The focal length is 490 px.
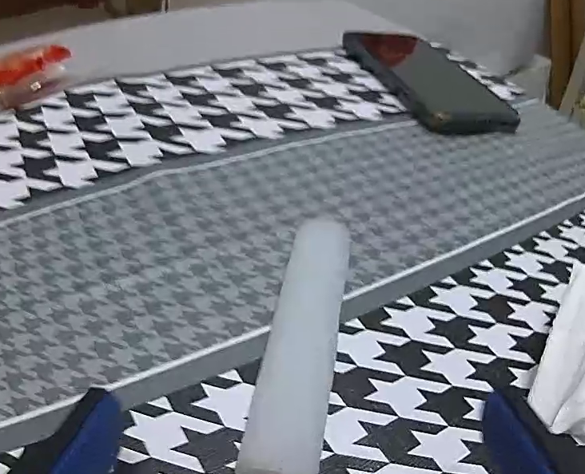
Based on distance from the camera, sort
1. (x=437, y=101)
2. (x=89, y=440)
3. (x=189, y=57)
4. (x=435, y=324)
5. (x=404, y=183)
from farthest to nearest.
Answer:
(x=189, y=57) → (x=437, y=101) → (x=404, y=183) → (x=435, y=324) → (x=89, y=440)

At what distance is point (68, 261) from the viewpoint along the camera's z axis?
0.609ft

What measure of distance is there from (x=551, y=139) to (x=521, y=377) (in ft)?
0.73

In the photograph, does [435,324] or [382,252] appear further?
[382,252]

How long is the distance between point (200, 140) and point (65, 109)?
0.10m

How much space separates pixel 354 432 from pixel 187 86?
25.6cm

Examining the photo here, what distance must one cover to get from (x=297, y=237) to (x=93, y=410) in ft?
0.38

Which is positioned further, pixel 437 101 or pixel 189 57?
pixel 189 57

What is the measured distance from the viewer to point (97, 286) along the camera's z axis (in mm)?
177

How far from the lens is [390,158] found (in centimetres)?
26.6

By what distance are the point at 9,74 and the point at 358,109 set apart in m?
0.24

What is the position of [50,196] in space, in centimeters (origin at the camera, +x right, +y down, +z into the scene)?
(-11.6, -2.0, 21.7)

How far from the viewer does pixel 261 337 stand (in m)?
0.17

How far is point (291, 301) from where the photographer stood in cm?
16.7

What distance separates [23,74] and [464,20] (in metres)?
1.75

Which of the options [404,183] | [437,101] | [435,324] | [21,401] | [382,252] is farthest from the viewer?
[437,101]

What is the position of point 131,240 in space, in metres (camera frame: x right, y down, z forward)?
(-0.068, 0.001, 0.199)

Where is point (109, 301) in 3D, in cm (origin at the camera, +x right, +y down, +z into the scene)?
(-6.8, 2.3, 17.3)

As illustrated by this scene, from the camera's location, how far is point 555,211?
246mm

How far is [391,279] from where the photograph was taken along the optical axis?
0.19m

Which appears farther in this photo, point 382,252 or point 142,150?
point 142,150

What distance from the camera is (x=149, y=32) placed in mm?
404

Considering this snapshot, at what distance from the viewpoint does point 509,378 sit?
0.525 ft
